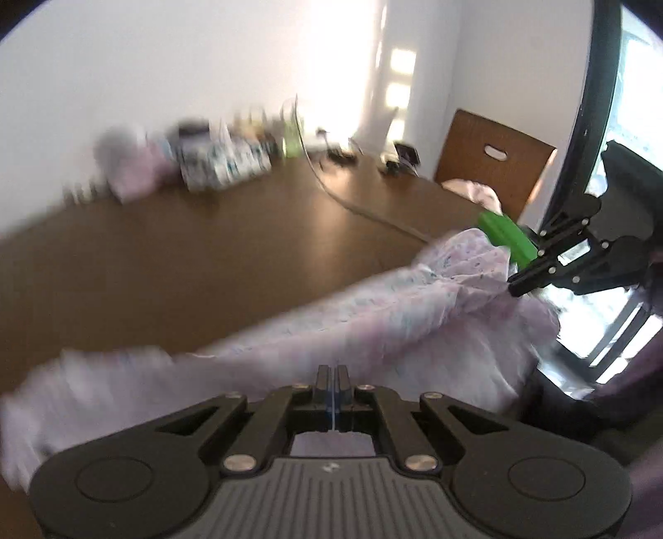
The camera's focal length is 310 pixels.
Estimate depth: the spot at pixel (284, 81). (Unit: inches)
26.8in, roughly.
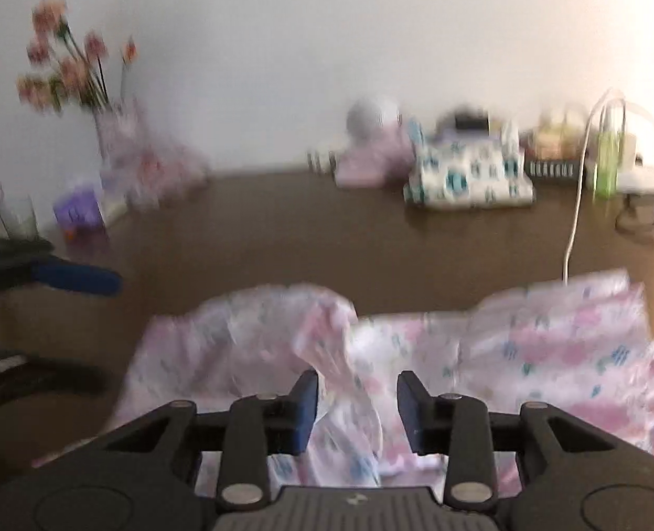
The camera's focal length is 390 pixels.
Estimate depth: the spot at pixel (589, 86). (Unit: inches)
20.1in, roughly.
